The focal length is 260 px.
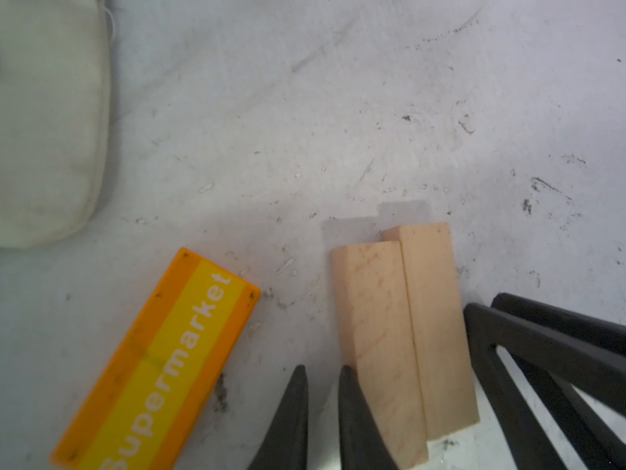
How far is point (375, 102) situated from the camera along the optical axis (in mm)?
126

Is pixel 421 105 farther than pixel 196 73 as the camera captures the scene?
Yes

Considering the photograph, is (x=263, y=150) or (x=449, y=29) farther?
(x=449, y=29)

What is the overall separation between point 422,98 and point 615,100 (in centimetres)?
17.3

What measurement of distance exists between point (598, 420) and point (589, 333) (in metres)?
0.04

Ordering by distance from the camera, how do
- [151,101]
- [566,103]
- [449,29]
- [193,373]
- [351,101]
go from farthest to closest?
1. [566,103]
2. [449,29]
3. [351,101]
4. [151,101]
5. [193,373]

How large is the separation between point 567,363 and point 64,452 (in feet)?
0.46

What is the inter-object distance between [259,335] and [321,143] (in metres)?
0.08

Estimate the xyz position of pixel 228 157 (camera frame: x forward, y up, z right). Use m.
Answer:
(0.104, 0.028, -0.033)

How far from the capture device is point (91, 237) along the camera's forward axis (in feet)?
0.29

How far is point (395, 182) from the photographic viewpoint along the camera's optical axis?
0.12 metres

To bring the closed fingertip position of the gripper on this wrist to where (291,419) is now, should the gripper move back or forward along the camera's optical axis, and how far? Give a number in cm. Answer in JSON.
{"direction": "back", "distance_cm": 2.4}

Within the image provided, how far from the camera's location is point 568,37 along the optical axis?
0.17 m

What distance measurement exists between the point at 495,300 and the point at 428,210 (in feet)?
0.17

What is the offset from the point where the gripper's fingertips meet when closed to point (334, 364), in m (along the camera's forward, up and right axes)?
(0.009, 0.002, 0.004)

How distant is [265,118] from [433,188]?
8.5cm

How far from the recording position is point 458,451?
0.370 feet

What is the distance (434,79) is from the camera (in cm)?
13.7

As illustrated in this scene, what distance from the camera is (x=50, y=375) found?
83 millimetres

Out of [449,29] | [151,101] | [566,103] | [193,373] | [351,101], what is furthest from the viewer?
[566,103]

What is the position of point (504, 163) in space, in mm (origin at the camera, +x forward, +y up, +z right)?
(143, 38, 108)

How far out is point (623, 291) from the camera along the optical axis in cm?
15.5

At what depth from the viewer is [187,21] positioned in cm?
10.7

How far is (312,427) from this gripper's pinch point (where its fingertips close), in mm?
18

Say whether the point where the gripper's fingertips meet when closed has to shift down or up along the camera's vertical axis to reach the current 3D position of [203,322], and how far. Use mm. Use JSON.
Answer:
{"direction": "up", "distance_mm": 25}

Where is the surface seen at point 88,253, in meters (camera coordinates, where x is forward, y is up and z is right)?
(0.089, -0.006, -0.072)

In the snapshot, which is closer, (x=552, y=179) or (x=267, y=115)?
(x=267, y=115)
